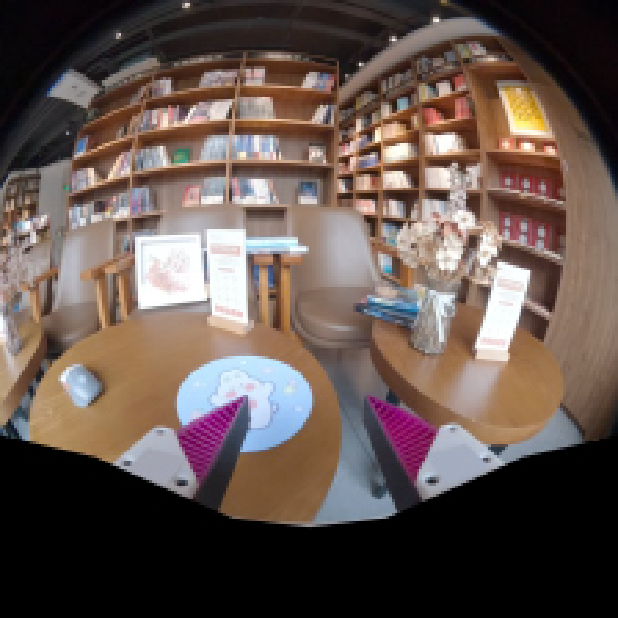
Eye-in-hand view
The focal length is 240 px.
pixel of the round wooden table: column 125, row 373
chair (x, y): column 337, row 277
